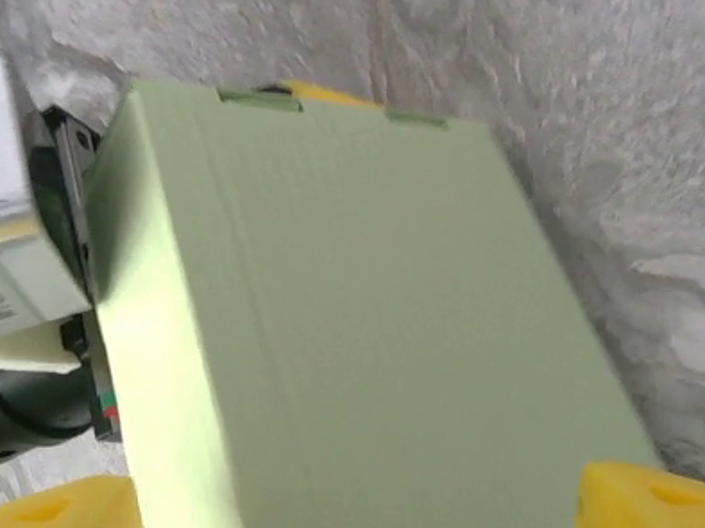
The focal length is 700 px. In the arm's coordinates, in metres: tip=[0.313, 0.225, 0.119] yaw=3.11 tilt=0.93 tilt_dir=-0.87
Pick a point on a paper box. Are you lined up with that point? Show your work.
Paper box: pixel (362, 342)
Going straight down, the gripper lands at: (473, 473)
Offset right in the image ≈ -0.016 m
Offset up in the image ≈ 0.023 m
Image right, in the arm's axes = (cos(yaw), sin(yaw)) = (cos(3.11), sin(3.11)) = (-1.000, 0.032)
Image up, in the arm's axes = (-sin(yaw), cos(yaw)) = (-0.032, -1.000)
Move = offset right · image right + offset up · image up = -0.016 · (-1.000, 0.032) + 0.023 · (-0.032, -1.000) = (0.015, -0.024) m
New position = tip + move = (0.313, 0.225) + (0.015, -0.024) = (0.328, 0.201) m
Length of the move = √(0.015² + (-0.024)²) = 0.028 m
Lined up (within 0.02 m)? 0.028 ≥ 0.02, so no
